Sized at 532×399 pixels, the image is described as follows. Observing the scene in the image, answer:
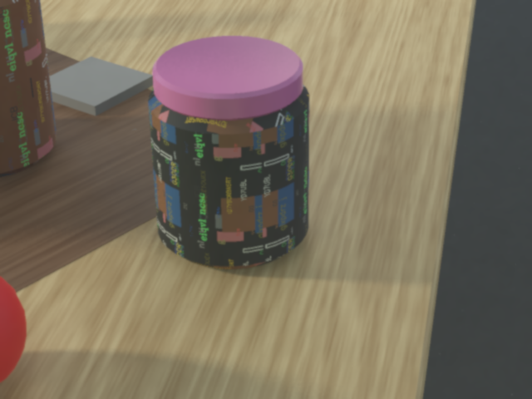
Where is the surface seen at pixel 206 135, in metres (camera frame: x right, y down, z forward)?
(-0.030, -0.032, 0.572)

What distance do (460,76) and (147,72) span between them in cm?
23.3

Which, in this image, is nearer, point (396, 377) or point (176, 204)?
point (396, 377)

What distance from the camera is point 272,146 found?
1.907 ft

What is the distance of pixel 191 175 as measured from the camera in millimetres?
587

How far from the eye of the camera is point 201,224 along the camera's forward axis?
601mm

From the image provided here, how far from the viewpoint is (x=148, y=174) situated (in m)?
0.71

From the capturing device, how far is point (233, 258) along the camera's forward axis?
609mm

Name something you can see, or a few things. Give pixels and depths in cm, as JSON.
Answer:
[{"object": "jar", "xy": [230, 150], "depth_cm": 57.5}]

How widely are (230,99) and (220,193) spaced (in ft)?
0.17

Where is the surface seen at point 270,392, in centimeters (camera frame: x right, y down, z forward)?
(0.2, 9.1, 53.0)

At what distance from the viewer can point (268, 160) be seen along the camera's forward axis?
584 mm

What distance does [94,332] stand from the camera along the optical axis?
1.877ft

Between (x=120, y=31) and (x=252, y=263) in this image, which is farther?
(x=120, y=31)

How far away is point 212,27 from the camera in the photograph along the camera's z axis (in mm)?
924

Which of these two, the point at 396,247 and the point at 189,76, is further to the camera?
the point at 396,247

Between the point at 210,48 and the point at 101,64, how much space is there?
246 mm

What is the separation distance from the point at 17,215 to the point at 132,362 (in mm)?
161
